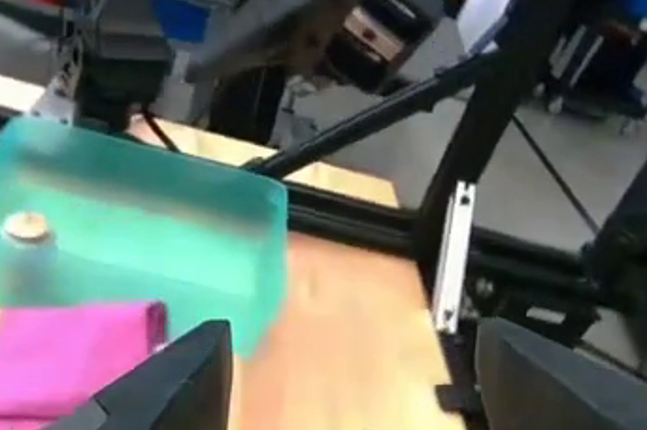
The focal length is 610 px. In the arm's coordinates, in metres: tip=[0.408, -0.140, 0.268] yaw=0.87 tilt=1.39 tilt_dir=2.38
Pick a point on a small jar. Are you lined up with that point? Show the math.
Small jar: at (25, 229)
Where the gripper would land if lowered straight down: below the picture
Gap right in the picture: about -0.147 m
Gap up in the picture: about 0.296 m
Picture right, in the arm's axes = (cos(yaw), sin(yaw)) = (cos(0.87), sin(0.87)) = (0.645, 0.764)
Picture up, in the arm's axes = (-sin(yaw), cos(yaw)) = (-0.764, 0.645)
Move = gap right * picture right + gap up * picture up = -0.147 * (0.645, 0.764) + 0.296 * (-0.764, 0.645) = (-0.321, 0.079) m
New position = tip + move = (0.408, -0.140) + (-0.321, 0.079) = (0.087, -0.061) m
Distance to move = sqrt((-0.321)^2 + 0.079^2) = 0.331 m
Lined up (within 0.02 m)? 0.331 >= 0.02, so no
